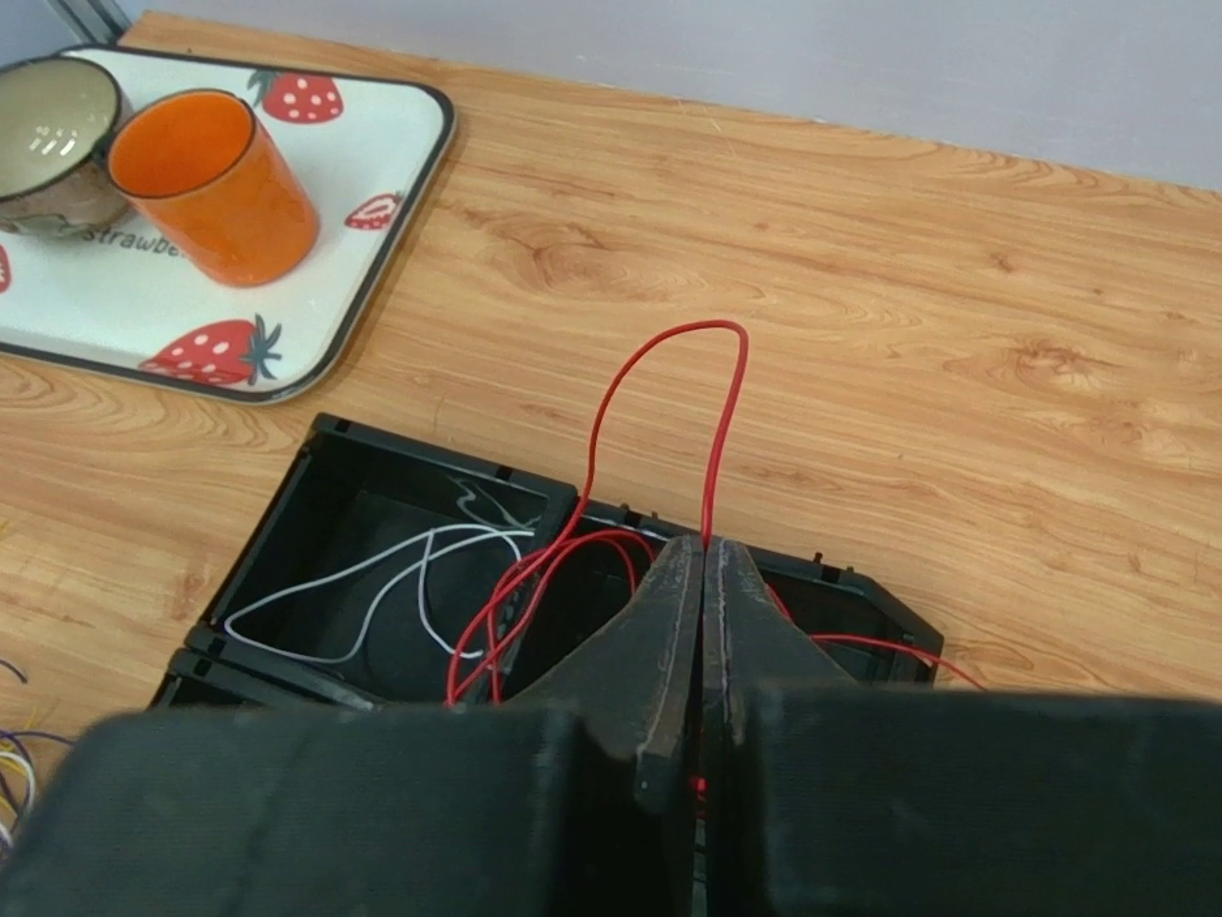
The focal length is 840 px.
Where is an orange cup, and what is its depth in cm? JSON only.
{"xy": [198, 167], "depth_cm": 51.0}
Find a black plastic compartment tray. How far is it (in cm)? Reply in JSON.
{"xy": [373, 487], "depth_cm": 45.5}
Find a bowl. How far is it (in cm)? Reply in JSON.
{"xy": [13, 138], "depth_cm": 55.9}
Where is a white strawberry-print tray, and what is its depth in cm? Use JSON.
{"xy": [94, 301], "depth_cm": 54.7}
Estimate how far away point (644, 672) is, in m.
0.088
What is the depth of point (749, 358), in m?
0.492
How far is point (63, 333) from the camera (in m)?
0.538
